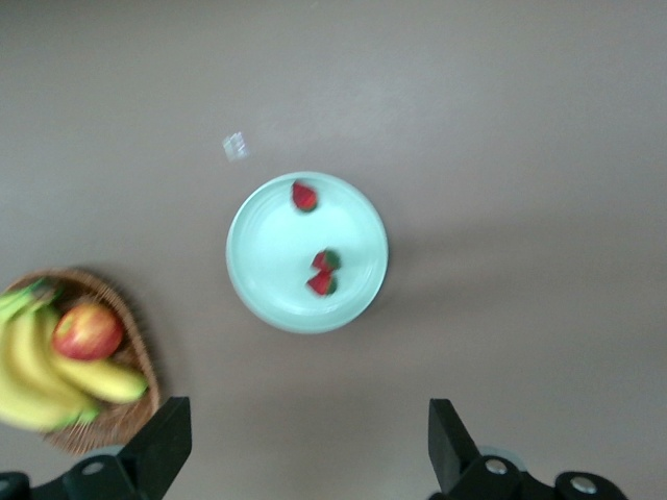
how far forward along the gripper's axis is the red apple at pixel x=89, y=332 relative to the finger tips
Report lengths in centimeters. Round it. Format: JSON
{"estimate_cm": 33}
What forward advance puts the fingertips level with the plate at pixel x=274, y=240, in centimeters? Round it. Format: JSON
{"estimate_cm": 36}
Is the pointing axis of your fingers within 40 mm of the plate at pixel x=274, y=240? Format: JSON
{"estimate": false}
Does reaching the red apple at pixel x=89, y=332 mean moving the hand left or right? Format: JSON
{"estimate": "left"}
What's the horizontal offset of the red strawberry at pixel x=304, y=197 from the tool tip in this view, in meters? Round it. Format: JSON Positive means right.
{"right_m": -0.03}
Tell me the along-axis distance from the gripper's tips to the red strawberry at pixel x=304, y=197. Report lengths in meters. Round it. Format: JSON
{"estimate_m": 0.33}
